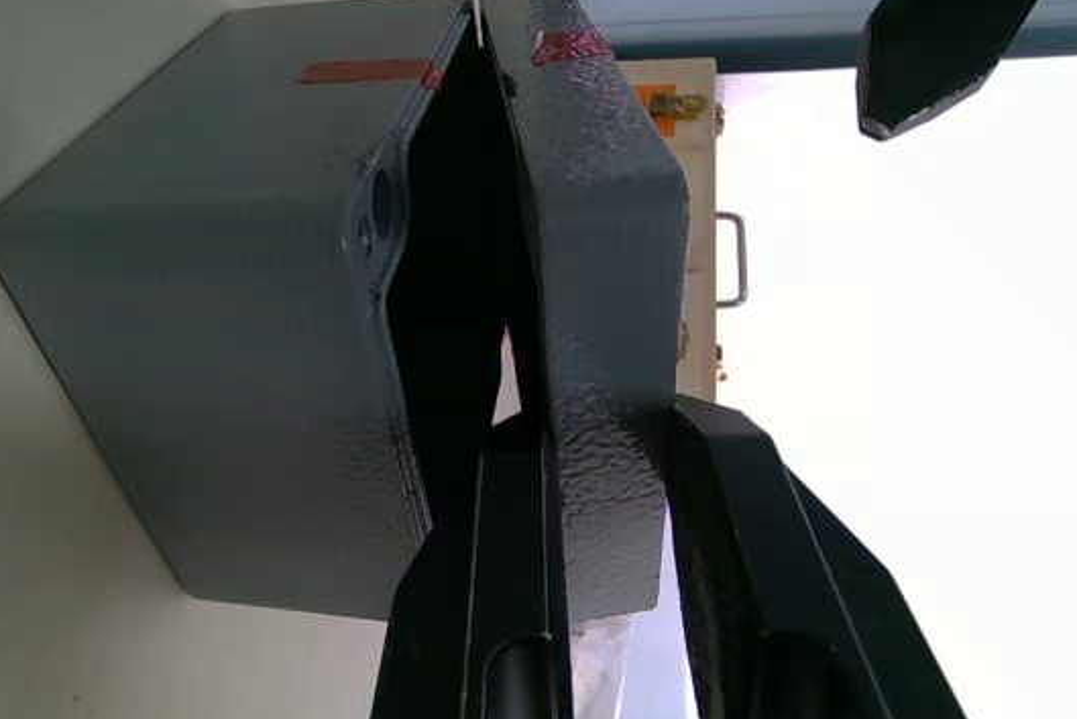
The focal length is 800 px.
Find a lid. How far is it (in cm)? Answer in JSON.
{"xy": [595, 282], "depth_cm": 8.3}
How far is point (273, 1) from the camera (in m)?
0.153
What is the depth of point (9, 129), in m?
0.086
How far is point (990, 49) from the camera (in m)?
0.178
